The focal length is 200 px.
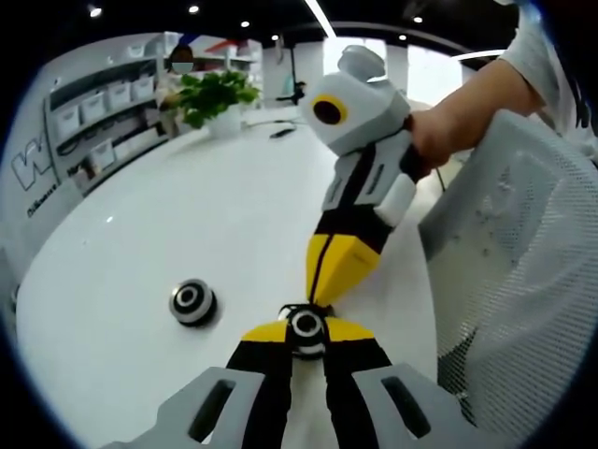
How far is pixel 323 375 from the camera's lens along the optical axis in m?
0.11

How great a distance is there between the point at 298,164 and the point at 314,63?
498.7 centimetres

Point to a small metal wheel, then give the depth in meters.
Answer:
[306,323], 0.124 meters

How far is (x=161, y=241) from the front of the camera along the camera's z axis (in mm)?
219

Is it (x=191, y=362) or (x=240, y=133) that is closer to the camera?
(x=191, y=362)

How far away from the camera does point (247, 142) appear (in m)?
0.56

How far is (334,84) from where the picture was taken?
110 mm

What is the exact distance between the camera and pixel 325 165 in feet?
1.20

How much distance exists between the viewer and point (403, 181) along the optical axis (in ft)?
0.34

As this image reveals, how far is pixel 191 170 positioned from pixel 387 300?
48.3cm

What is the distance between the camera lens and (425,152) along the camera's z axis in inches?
5.37

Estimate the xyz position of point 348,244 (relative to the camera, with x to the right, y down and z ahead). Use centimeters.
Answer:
(2.5, 0.8, 10.9)

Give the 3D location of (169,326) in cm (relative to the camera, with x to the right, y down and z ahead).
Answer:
(-11.8, 8.6, 13.1)

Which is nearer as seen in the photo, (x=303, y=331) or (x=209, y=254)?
(x=303, y=331)

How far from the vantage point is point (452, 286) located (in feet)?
3.27

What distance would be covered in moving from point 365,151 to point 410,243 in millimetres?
115

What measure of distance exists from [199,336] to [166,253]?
0.408 ft

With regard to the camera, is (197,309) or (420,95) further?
(420,95)
